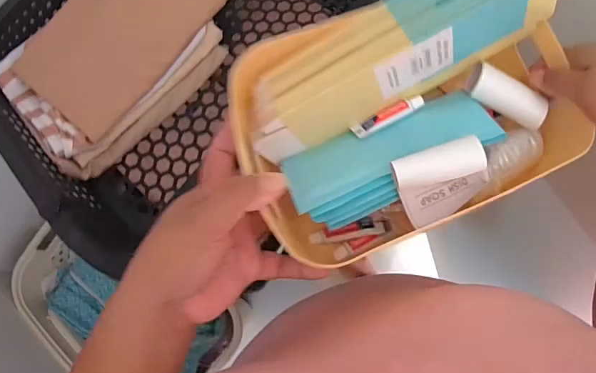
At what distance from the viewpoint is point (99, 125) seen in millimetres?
432

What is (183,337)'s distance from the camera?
26.7cm

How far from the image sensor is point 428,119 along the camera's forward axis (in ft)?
1.04

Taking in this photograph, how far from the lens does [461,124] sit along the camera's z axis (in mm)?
312

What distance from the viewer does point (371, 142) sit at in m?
0.32

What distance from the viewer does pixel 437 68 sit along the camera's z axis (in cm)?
30.1

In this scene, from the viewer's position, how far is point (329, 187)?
30.5 centimetres

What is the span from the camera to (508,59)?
0.33m

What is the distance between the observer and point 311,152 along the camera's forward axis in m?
0.33
